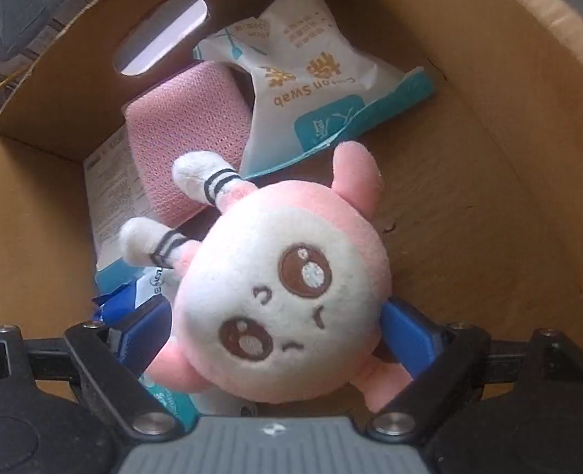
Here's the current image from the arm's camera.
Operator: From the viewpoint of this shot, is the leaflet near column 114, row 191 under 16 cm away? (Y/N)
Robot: N
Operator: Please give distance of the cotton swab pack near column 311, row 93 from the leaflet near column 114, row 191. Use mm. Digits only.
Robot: 169
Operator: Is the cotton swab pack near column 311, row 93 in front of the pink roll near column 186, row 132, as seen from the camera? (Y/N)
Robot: Y
